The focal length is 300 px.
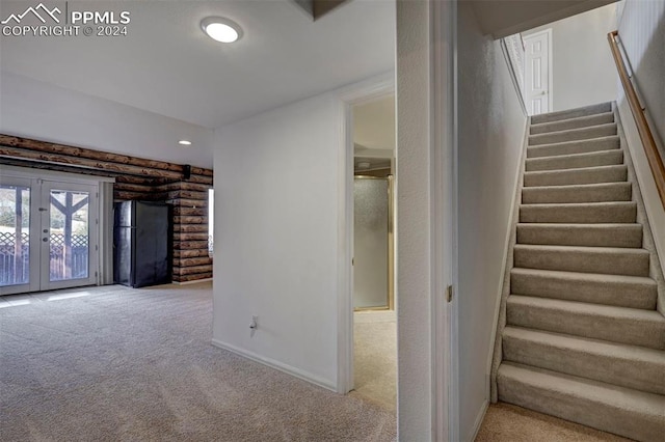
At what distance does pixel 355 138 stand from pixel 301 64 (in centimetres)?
189

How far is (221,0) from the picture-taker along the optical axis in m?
1.34

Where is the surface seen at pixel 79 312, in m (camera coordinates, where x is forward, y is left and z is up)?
(4.16, 3.48, -1.26)

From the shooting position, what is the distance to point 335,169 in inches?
88.0

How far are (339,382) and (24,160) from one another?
6145 mm

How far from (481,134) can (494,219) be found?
62 centimetres

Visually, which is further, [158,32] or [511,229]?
[511,229]

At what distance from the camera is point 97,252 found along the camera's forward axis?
6.05m

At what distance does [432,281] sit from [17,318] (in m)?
5.31

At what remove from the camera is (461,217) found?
1318 mm

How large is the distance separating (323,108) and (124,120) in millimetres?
2702

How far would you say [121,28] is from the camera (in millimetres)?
1535

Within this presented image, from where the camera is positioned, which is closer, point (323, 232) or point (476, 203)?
point (476, 203)

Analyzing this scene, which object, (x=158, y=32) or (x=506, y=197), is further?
(x=506, y=197)

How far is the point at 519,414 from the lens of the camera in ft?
5.75

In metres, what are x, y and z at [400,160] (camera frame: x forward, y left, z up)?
(1.14, -0.26, 0.23)

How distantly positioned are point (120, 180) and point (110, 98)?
5.03 meters

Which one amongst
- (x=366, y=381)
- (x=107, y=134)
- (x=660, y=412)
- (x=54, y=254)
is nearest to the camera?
(x=660, y=412)

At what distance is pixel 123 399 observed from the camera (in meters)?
2.05

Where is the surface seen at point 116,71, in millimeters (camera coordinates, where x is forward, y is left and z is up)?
(1937, 1378, 960)

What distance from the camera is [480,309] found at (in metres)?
1.70

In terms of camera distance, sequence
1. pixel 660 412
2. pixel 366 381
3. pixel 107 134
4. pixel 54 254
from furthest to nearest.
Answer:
1. pixel 54 254
2. pixel 107 134
3. pixel 366 381
4. pixel 660 412

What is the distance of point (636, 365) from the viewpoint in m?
1.67
